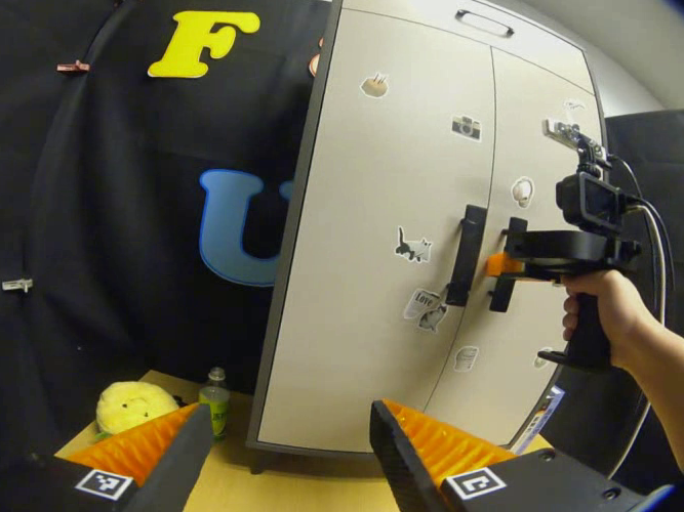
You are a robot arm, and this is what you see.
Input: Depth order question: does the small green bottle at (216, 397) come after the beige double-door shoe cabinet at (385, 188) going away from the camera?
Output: Yes
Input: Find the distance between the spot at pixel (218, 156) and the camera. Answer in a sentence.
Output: The distance between the lens and the spot at pixel (218, 156) is 742mm.
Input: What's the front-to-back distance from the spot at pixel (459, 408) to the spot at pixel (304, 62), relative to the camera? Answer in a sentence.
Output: The spot at pixel (304, 62) sits deeper in the scene than the spot at pixel (459, 408), by 269mm.
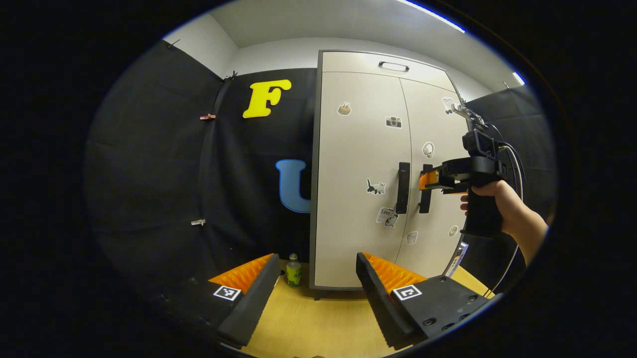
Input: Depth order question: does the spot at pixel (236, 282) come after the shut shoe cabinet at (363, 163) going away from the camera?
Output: No
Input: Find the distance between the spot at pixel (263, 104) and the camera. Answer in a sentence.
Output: The distance between the lens and the spot at pixel (263, 104) is 805mm.
